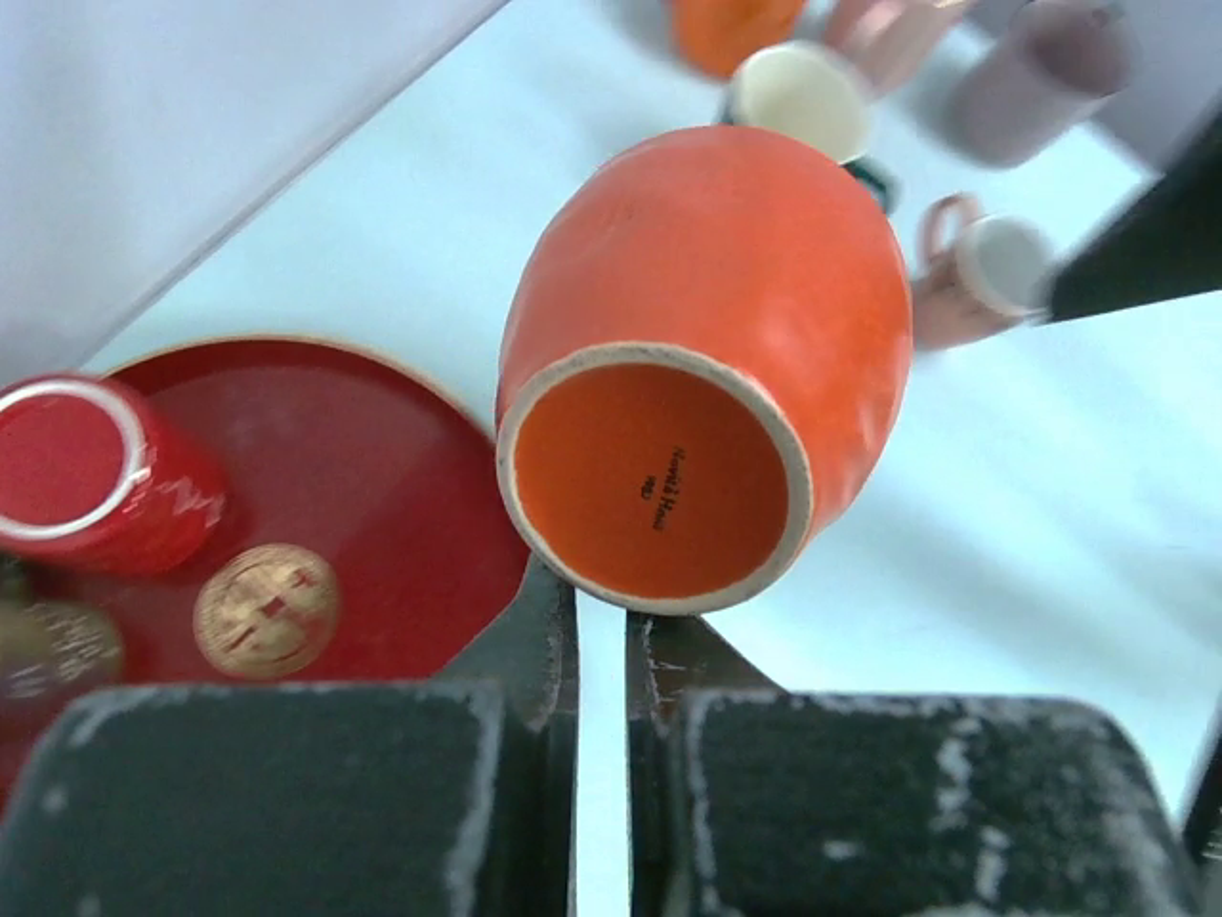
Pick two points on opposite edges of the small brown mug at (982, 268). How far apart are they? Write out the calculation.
True size ≈ 7.9 cm
Edge pixels: (982, 211), (982, 337)
Apparent size = 337 - 211 = 126 px
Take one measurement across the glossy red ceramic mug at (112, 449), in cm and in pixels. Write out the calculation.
True size ≈ 9.0 cm
Edge pixels: (112, 381), (112, 572)
Apparent size = 572 - 381 = 191 px
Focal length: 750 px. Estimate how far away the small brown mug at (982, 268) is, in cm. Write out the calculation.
Distance from the camera = focal length · true size / apparent size = 750 · 7.9 / 126 = 47.0 cm
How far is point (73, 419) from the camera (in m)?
0.322
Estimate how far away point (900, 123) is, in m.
0.576
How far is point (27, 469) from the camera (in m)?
0.314
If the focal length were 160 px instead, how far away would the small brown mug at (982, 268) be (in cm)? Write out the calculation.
Distance from the camera = focal length · true size / apparent size = 160 · 7.9 / 126 = 10.0 cm
